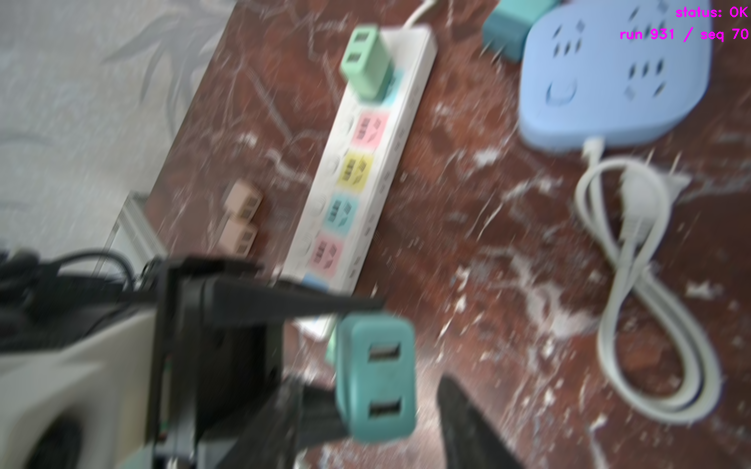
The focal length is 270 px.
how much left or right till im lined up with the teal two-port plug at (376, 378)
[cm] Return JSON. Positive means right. {"right_cm": 0.5}
